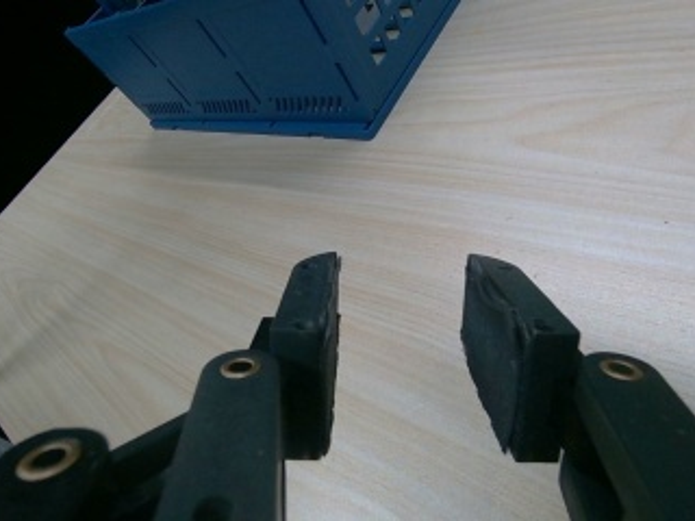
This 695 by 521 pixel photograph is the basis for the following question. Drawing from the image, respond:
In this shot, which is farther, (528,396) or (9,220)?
(9,220)

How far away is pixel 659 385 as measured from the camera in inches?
2.54

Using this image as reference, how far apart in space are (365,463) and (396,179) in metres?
0.134

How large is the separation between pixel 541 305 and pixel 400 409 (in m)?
0.103

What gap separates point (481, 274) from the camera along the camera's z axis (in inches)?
3.57

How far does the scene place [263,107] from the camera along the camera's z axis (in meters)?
0.303

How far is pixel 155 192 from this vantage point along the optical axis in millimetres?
350

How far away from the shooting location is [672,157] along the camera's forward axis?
172mm

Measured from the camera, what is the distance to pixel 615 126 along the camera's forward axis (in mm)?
191

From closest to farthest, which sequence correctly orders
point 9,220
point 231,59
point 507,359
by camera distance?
point 507,359 → point 231,59 → point 9,220

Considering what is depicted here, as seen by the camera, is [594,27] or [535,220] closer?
[535,220]

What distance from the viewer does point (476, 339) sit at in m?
0.091

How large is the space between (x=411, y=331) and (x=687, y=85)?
0.149 m

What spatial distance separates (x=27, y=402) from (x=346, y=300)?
210 millimetres

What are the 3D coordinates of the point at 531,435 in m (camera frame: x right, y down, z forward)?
(0.029, 0.028, 0.074)

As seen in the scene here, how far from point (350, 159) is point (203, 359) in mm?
130

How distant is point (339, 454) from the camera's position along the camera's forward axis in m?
0.169

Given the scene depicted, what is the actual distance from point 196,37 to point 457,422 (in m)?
0.251

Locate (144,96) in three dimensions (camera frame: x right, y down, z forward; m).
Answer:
(-0.162, -0.131, 0.379)

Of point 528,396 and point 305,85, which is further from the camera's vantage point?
point 305,85

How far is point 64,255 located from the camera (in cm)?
36.3

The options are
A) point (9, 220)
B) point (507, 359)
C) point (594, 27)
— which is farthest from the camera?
point (9, 220)

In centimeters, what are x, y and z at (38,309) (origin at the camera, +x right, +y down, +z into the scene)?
(-21.7, 3.4, 33.5)
